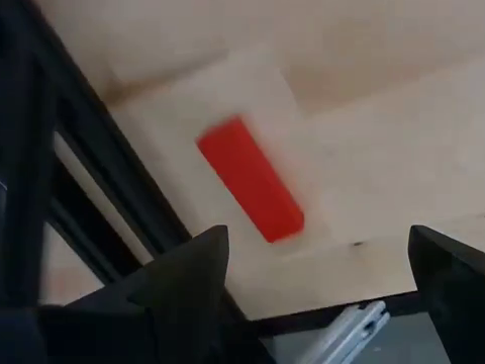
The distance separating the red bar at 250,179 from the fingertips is 0.11m.
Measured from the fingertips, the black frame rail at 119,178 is 0.15m away.
